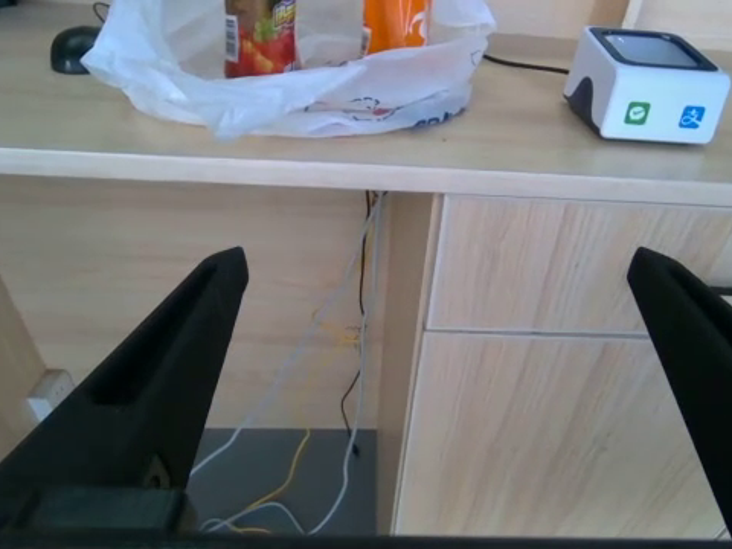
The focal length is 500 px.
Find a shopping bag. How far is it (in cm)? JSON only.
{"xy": [299, 89], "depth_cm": 30.6}
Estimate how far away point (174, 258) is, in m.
0.930
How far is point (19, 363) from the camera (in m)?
1.001
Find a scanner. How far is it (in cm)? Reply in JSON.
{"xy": [647, 89], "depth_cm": 38.5}
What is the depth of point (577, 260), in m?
0.405
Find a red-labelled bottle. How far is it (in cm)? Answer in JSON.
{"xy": [260, 28], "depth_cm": 37.7}
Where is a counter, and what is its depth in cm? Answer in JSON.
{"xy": [102, 153], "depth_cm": 34.0}
